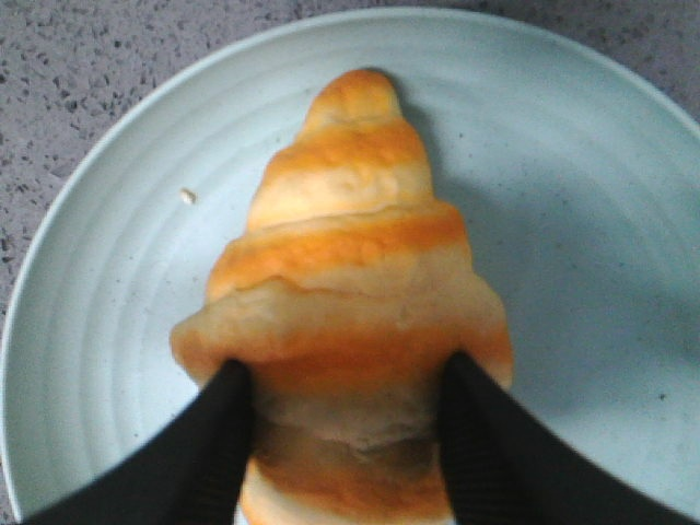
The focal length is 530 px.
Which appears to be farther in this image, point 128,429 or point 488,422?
point 128,429

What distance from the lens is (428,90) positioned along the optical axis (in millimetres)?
146

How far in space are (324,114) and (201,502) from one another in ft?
0.294

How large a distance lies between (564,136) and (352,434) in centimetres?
9.5

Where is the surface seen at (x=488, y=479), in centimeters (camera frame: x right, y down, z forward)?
(2.3, 3.8, 9.0)

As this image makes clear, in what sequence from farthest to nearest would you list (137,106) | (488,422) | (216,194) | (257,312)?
1. (216,194)
2. (137,106)
3. (257,312)
4. (488,422)

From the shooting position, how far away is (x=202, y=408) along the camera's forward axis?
0.297 ft

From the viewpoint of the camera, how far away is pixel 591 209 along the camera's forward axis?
15.0cm

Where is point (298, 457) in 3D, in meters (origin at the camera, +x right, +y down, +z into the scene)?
(-0.012, 0.044, 0.113)

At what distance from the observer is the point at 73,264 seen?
0.143m

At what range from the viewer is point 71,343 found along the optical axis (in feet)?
0.488

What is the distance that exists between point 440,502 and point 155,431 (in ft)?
0.290

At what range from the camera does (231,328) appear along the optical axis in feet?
0.365

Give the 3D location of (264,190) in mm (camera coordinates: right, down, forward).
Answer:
(-22, -15, 130)

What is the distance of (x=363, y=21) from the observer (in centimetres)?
13.0

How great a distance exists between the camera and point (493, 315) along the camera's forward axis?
12.4 cm

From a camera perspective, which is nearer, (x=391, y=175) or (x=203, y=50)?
(x=391, y=175)

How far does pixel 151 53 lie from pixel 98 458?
0.389 ft

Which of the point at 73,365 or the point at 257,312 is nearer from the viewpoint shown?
the point at 257,312

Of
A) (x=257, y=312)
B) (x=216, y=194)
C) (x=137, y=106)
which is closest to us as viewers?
(x=257, y=312)

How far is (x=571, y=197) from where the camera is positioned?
0.494 feet

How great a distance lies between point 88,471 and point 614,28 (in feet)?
0.638

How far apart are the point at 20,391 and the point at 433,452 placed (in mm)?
107
